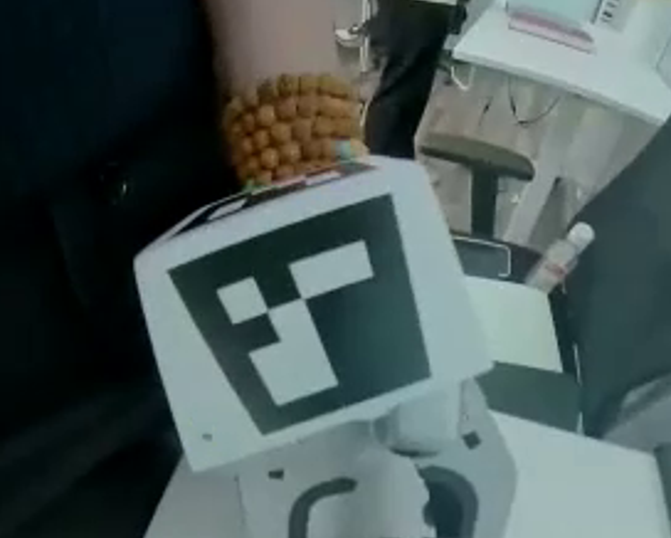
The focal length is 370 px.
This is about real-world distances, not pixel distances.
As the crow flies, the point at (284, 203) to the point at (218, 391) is 4.8 cm.
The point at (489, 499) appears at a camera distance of 13.0 cm.
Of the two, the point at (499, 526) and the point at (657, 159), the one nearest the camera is the point at (499, 526).
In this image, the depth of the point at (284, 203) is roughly 8.1 cm.
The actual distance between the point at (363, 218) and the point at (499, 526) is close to 15.0 cm.
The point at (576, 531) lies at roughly 18.6 cm from the camera.
